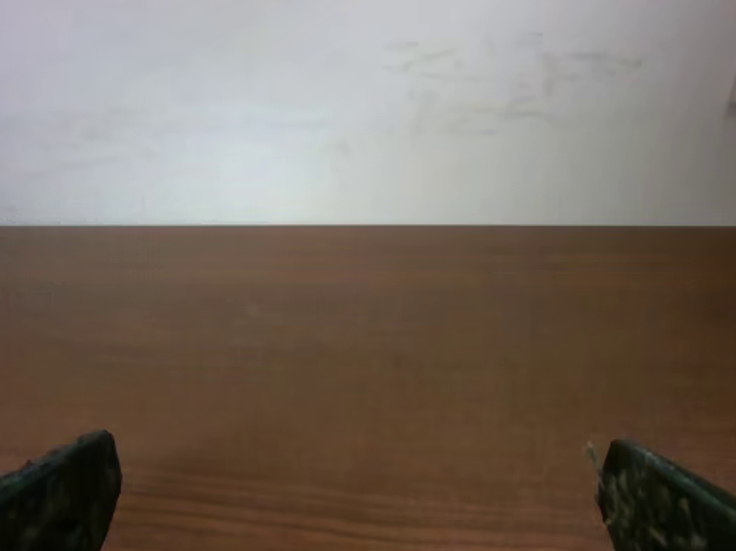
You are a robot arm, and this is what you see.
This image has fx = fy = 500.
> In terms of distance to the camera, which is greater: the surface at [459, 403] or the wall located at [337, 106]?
The wall located at [337, 106]
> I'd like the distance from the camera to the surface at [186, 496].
29.2cm
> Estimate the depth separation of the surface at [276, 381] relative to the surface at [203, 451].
5.7cm
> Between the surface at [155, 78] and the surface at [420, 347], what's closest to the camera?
The surface at [420, 347]
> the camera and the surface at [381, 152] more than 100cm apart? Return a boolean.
False
